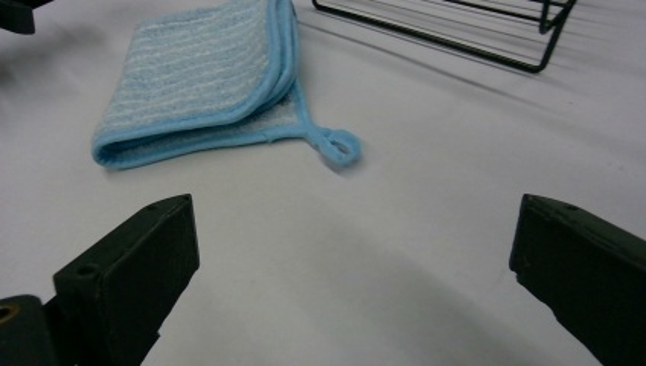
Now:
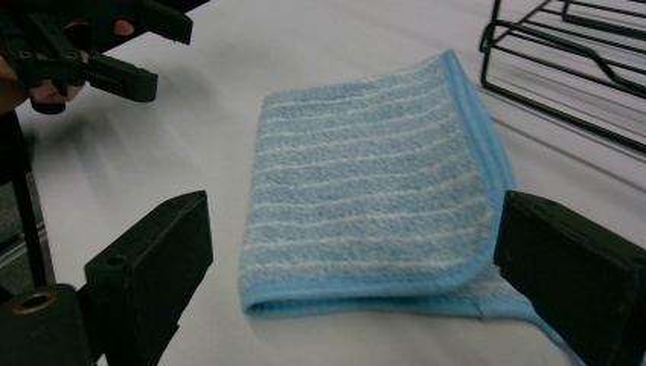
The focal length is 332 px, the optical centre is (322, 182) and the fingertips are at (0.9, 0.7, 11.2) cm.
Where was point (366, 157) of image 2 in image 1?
[203, 53]
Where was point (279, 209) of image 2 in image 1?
[132, 93]
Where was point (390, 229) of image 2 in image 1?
[206, 90]
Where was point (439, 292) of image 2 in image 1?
[229, 120]
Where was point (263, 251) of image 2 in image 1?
[112, 118]
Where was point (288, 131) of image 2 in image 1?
[150, 46]
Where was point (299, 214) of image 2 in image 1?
[147, 96]
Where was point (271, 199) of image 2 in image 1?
[128, 88]
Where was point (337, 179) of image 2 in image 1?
[179, 70]
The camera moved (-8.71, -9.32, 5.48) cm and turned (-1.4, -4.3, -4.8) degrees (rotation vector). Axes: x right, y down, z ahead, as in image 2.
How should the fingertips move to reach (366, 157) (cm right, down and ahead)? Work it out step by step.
Match in image 1: (203, 53)
Lens distortion: small
Without the rotation = (203, 53) rotated by (1.4, 4.3, 4.8) degrees = (241, 38)
Parallax in x = 241 - 366 = -125 px
Pixels from centre = 241 - 322 = -81 px
Depth = (focal length * move right - pixels from centre * move ahead) / parallax = (332 * (-8.71) - (-81) * 5.48) / (-125) = (-2891.72 - (-443.88)) / (-125) = -2447.84 / (-125) = 19.6 cm
Right of the camera = (x - centre x) * depth / focal length = (366 - 322) * 19.6 / 332 = 2.6 cm
Down from the camera = (y - centre y) * depth / focal length = (157 - 182) * 19.6 / 332 = -1.5 cm
Offset = (right, down, depth) - fingertips = (2.6, -1.5, 19.6) - (0.9, 0.7, 11.2) = (1.7, -2.2, 8.4) cm
Between the fingers? no
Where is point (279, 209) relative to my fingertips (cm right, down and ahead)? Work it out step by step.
Match in image 1: (132, 93)
Lens distortion: small
Without the rotation = (132, 93) rotated by (1.4, 4.3, 4.8) degrees = (171, 74)
Parallax in y = 74 - 209 = -135 px
Pixels from centre = 74 - 182 = -108 px
Depth = (focal length * move down - pixels from centre * move ahead) / parallax = (332 * (-9.32) - (-108) * 5.48) / (-135) = (-3094.24 - (-591.84)) / (-135) = -2502.4 / (-135) = 18.5 cm
Right of the camera = (x - centre x) * depth / focal length = (279 - 322) * 18.5 / 332 = -2.4 cm
Down from the camera = (y - centre y) * depth / focal length = (209 - 182) * 18.5 / 332 = 1.5 cm
Offset = (right, down, depth) - fingertips = (-2.4, 1.5, 18.5) - (0.9, 0.7, 11.2) = (-3.3, 0.8, 7.3) cm
Between the fingers? no
